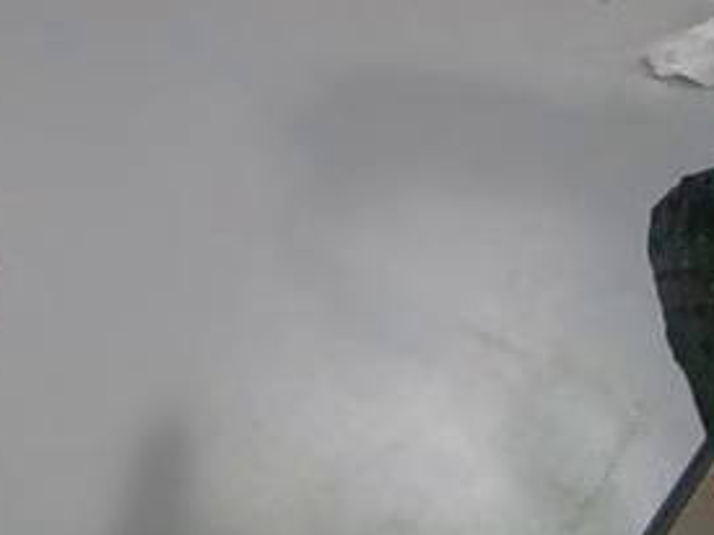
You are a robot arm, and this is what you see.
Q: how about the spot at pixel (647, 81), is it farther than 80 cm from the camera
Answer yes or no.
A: no
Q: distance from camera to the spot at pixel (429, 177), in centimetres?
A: ~30.0 cm
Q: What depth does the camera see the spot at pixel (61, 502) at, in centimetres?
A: ~22.6 cm
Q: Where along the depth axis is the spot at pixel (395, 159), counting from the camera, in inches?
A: ~12.1 in
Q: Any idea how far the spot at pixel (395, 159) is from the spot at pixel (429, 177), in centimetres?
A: ~1.3 cm
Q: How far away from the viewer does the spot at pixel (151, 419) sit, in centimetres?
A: ~24.2 cm
